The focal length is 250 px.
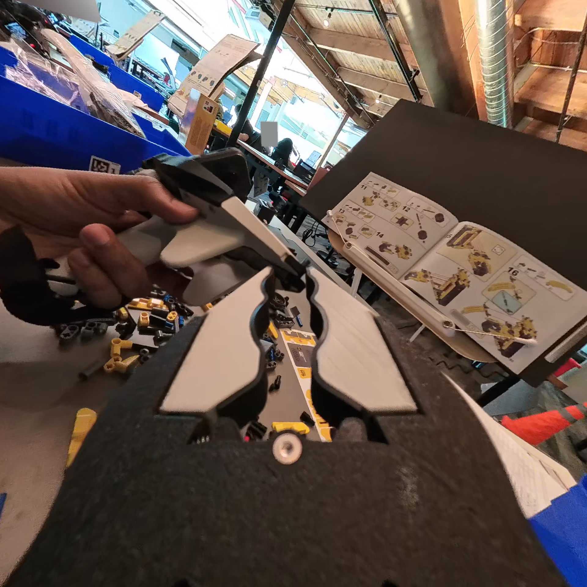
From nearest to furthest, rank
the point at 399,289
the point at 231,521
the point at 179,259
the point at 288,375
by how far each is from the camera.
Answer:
1. the point at 231,521
2. the point at 179,259
3. the point at 288,375
4. the point at 399,289

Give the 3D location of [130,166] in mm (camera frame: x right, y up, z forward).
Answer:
(-287, 224, 433)

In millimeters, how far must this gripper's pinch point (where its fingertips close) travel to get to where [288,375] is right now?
189

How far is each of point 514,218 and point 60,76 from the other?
2.558ft

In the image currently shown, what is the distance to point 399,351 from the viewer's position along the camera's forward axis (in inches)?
3.17

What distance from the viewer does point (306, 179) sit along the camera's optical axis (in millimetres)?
3277

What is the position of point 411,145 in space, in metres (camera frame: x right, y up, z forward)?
(0.213, 0.265, 0.442)

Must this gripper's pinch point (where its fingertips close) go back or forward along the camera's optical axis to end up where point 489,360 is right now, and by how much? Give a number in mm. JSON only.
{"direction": "forward", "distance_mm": 166}

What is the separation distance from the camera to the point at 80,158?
39.1cm

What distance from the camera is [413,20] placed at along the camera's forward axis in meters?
2.415

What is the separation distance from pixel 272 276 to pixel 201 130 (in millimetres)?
878

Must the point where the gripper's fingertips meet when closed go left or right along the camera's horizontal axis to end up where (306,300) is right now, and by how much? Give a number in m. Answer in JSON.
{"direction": "right", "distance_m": 0.026}

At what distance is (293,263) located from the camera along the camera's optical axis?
141mm

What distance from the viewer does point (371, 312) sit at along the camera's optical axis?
0.098 meters

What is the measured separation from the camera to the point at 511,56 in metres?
2.431

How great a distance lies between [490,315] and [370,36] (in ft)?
21.485

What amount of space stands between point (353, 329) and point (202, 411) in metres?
0.055

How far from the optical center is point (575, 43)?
2.628 m

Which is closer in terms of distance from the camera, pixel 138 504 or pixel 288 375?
pixel 138 504

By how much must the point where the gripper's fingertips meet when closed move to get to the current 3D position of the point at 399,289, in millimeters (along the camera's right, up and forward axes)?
(156, -8, 211)

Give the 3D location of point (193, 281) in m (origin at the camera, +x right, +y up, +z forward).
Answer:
(-0.070, 0.009, 0.171)

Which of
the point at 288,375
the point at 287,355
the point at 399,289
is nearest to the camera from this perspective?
the point at 288,375

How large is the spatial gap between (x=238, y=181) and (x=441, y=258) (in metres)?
0.295

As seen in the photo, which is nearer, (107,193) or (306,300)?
(107,193)

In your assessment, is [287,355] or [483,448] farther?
[287,355]

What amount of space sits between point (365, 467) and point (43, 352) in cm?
24.3

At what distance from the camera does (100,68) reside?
164.0cm
